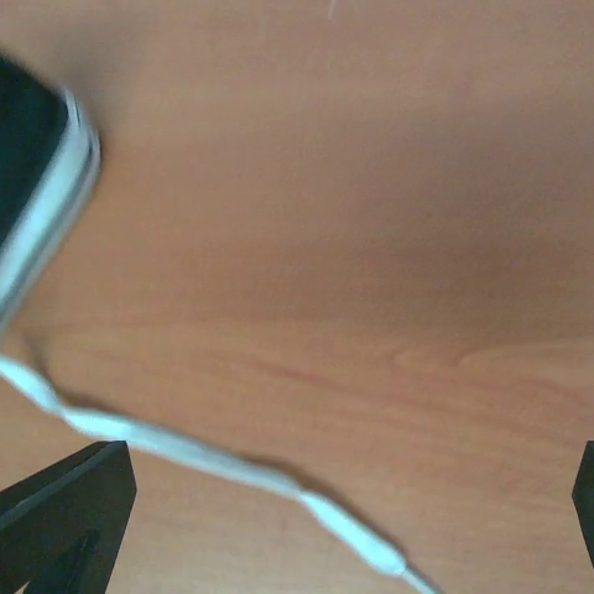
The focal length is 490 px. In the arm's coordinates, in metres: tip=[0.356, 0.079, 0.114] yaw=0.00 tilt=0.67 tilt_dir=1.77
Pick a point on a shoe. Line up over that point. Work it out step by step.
Shoe: pixel (24, 141)
Where the gripper would land: (396, 432)
Error right in the picture ~ -0.165 m
Error up in the picture ~ 0.125 m
Picture right, in the arm's axes = (cos(yaw), sin(yaw)) = (cos(0.00), sin(0.00)) = (1.000, 0.000)
Picture up, in the arm's axes = (-sin(yaw), cos(yaw)) = (0.000, 1.000)
Move = error right * picture right + error up * picture up = -0.165 * (1.000, 0.000) + 0.125 * (0.000, 1.000) = (-0.165, 0.125) m
Target = tip + move = (0.356, 0.079) + (-0.165, 0.125) = (0.191, 0.204) m
Length of the move = sqrt((-0.165)**2 + 0.125**2) = 0.207 m
Lined up already (within 0.02 m)? 0.207 >= 0.02, so no
